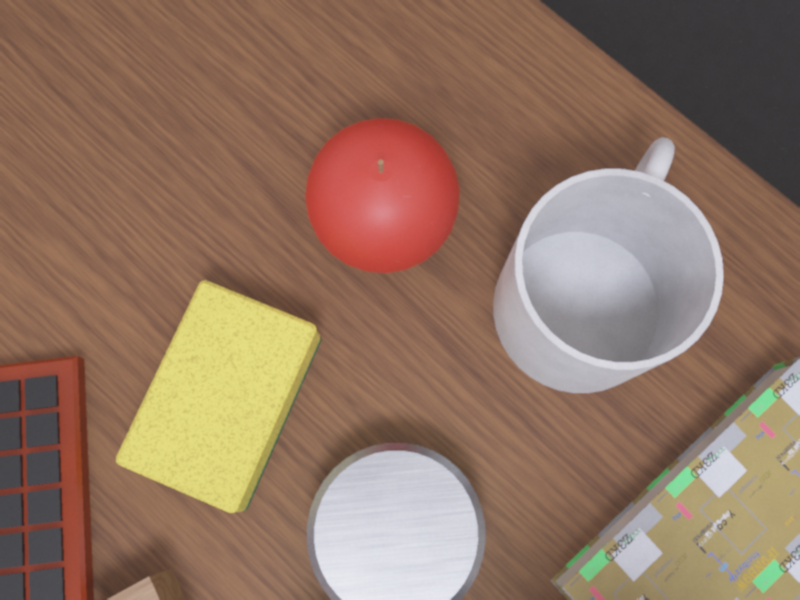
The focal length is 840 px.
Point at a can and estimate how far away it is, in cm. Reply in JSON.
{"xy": [396, 527], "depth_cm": 39.4}
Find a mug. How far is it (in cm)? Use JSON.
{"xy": [608, 278], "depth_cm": 45.3}
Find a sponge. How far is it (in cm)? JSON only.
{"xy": [220, 398], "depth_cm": 41.0}
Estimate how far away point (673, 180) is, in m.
0.47
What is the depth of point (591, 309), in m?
0.45
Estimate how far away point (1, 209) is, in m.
0.47
